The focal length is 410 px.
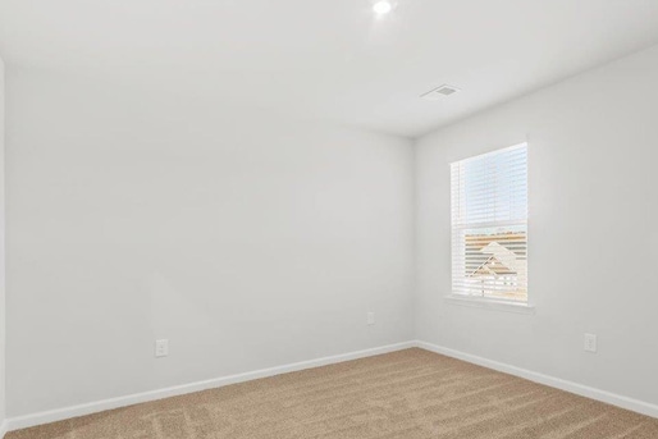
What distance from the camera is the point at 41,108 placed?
2.97 metres

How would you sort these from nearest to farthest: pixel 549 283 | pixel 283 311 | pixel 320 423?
pixel 320 423 → pixel 549 283 → pixel 283 311

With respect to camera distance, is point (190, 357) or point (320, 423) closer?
point (320, 423)

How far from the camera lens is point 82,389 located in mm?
2948

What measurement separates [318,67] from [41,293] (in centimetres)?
244

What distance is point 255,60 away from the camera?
282 centimetres

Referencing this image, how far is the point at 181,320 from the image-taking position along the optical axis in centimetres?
332

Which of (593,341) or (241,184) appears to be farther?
(241,184)

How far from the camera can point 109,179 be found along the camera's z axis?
3145 mm

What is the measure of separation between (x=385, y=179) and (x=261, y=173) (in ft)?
4.74

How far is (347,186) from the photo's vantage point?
13.9 ft

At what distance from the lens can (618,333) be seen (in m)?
2.66

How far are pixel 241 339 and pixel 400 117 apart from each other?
8.32 ft

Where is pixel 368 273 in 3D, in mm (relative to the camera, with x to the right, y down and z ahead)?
(424, 575, 4313)

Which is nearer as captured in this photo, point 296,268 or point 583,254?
point 583,254

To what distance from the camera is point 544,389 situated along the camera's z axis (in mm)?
3007

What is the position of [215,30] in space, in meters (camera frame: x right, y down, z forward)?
(-0.65, -1.09, 2.44)

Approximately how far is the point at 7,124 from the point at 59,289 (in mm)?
1141

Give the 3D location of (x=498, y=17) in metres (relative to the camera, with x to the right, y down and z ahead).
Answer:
(0.95, -1.13, 2.27)

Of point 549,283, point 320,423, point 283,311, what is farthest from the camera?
point 283,311

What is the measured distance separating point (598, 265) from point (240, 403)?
2.79 m

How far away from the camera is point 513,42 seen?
2544 millimetres

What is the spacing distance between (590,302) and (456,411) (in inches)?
50.1
